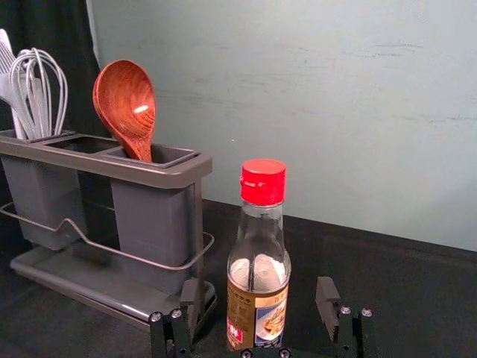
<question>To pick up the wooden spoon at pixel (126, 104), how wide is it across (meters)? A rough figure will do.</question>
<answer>around 0.05 meters</answer>
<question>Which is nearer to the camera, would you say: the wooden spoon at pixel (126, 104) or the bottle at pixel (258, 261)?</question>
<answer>the bottle</answer>
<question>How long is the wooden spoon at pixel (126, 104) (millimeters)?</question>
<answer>around 76 millimeters</answer>
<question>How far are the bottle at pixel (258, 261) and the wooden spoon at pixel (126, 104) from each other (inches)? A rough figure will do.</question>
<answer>around 7 inches</answer>
